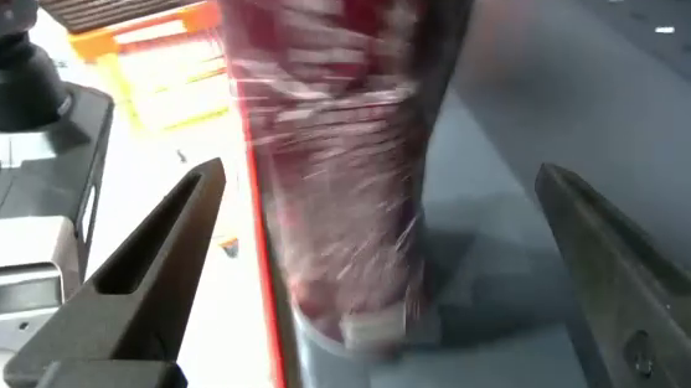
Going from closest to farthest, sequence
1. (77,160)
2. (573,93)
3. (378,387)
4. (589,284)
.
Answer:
1. (589,284)
2. (378,387)
3. (573,93)
4. (77,160)

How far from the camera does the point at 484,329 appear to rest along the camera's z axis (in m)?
0.195

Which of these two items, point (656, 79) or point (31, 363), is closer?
point (31, 363)

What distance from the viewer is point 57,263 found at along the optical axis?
33.9 centimetres

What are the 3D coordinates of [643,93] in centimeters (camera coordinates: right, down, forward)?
(21.6, -7.3, 28.7)

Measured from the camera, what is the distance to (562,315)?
0.196 metres

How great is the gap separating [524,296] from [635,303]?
0.132m

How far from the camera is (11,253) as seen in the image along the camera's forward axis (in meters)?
0.334

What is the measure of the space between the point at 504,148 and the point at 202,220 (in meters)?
0.219

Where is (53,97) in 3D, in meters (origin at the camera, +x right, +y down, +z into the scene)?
(-0.296, -0.098, 0.415)

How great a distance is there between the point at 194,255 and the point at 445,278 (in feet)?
0.486

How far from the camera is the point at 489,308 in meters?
0.202

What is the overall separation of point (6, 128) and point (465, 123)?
0.432m

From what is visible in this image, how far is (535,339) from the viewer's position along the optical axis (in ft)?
0.624

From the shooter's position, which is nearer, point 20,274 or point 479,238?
point 479,238

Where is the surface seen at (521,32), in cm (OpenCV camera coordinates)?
(15.7, -14.4, 35.5)

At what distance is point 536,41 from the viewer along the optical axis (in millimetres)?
344

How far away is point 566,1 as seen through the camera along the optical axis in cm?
37.3

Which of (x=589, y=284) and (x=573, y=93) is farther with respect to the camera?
(x=573, y=93)

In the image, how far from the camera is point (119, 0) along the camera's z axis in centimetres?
63.2

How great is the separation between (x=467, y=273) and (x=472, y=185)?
0.198 feet

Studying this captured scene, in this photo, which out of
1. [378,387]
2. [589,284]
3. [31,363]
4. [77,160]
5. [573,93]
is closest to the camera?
[31,363]

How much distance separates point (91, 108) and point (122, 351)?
18.62 inches
